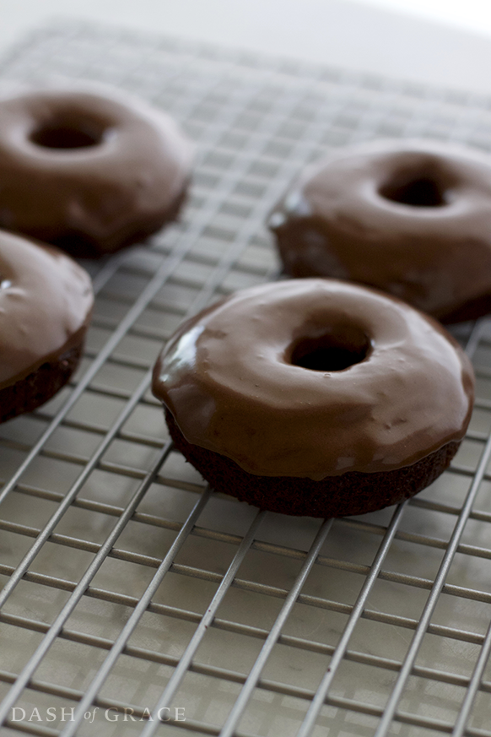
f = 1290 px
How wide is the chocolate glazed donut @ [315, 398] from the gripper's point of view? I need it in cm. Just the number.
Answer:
7.9
